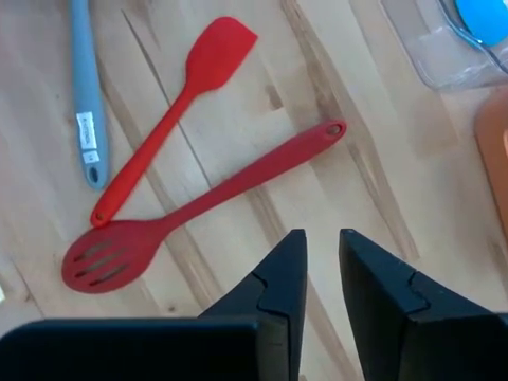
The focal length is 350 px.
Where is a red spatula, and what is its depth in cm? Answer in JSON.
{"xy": [224, 43], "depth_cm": 28.4}
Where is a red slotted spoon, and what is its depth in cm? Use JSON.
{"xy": [109, 255], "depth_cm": 28.9}
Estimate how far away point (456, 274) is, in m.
0.321
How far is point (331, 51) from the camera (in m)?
0.295
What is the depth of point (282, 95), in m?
0.295
